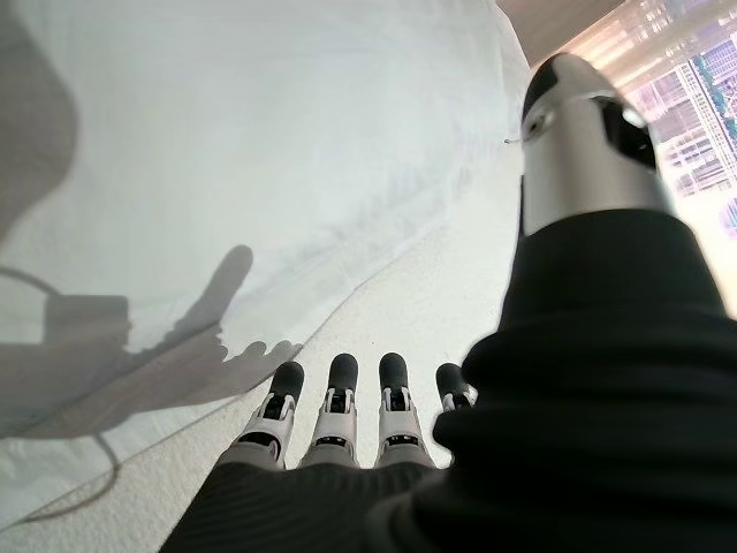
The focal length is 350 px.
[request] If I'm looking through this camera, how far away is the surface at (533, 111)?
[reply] 3in
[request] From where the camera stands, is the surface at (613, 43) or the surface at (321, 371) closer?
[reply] The surface at (321, 371)
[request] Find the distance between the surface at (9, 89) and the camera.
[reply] 8in
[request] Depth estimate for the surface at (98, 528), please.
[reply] 9in
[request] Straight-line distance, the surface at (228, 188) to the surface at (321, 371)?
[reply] 6in
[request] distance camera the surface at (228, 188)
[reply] 10in
